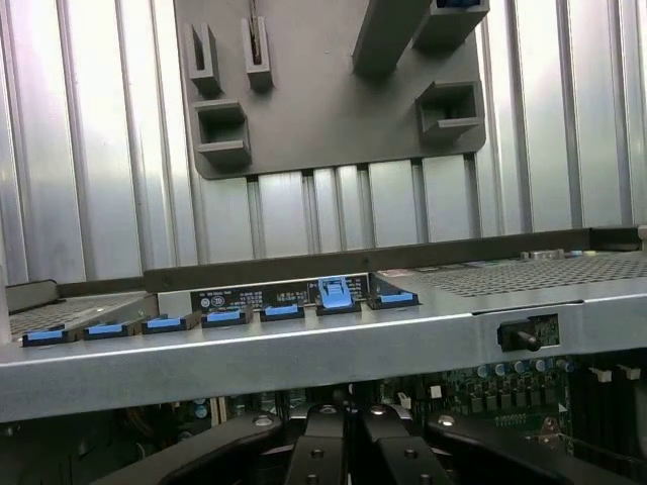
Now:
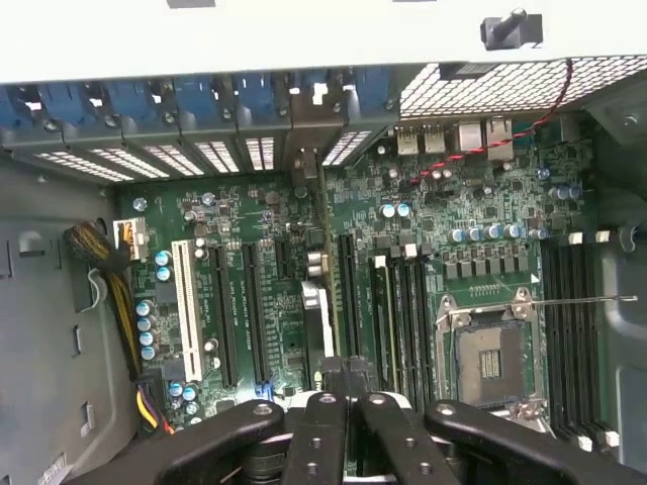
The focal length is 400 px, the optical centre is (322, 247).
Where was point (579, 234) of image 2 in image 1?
[608, 373]
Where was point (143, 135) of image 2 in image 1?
hidden
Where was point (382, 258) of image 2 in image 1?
[408, 399]
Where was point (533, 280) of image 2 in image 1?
[561, 409]
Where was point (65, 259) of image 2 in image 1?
[114, 435]
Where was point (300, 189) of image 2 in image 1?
hidden
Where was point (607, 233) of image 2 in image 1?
[638, 371]
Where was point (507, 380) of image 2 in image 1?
out of view
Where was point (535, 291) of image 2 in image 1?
[563, 420]
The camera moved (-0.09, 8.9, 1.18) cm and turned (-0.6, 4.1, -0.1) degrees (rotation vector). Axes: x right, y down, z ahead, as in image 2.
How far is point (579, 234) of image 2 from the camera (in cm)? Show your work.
In image 1: (608, 373)
Lens distortion: small
Without the rotation = (608, 373) rotated by (0.6, -4.1, 0.1) degrees = (566, 363)
Disparity in y = 363 - 234 = 129 px
Pixels from centre = 363 - 247 = 116 px
Depth = (focal length * move down - pixels from centre * move ahead) / disparity = (400 * 8.9 - 116 * 1.18) / 129 = (3560 - 136.88) / 129 = 3423.12 / 129 = 26.5 cm
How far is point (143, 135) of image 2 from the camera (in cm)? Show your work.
In image 1: hidden, so can't triangulate
Depth ~ 14.3 cm
